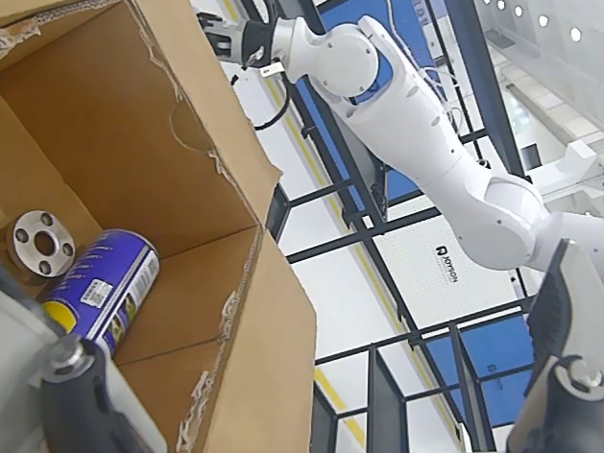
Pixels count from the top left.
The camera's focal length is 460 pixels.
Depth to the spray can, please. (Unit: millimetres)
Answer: 345 millimeters
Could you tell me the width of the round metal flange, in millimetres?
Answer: 53 millimeters
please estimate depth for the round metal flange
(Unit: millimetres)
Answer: 333 millimeters
